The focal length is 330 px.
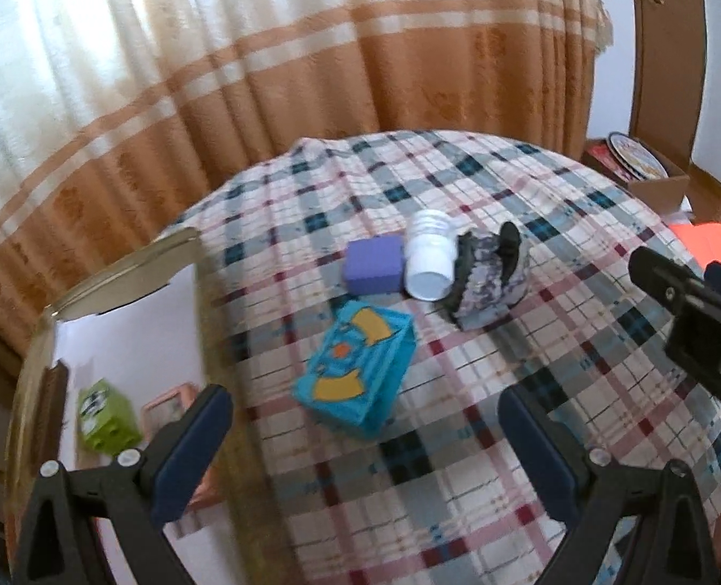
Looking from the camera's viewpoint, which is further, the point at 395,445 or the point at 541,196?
the point at 541,196

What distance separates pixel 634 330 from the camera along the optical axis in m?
0.151

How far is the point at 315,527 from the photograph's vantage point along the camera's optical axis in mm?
130

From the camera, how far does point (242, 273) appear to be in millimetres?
269

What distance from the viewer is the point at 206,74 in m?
0.403

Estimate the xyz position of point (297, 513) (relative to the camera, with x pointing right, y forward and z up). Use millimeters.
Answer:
(-32, 136, -111)

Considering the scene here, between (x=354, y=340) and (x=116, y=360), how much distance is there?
0.205 metres

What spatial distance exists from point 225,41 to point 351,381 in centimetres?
53.0

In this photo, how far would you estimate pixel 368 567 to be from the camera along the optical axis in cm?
11.2

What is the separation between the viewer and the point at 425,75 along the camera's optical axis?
0.553 meters

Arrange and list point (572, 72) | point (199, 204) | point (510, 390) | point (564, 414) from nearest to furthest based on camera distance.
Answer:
point (510, 390) < point (564, 414) < point (199, 204) < point (572, 72)

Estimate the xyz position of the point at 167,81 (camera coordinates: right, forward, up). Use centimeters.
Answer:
(-31.9, 39.1, 34.9)

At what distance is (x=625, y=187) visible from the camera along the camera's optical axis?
61.8 cm

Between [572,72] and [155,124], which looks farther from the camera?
[572,72]

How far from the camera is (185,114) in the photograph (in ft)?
1.453

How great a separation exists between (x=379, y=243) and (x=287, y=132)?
39.1 cm

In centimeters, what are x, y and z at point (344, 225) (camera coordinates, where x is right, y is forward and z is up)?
(-1.4, 28.1, 5.8)

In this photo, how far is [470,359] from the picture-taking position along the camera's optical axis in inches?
6.91

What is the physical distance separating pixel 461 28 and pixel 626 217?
52.7cm

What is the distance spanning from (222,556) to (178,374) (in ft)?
0.428

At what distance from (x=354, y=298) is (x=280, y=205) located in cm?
14.9

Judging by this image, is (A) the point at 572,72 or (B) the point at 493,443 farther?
(A) the point at 572,72

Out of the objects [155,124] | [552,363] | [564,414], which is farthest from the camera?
[155,124]
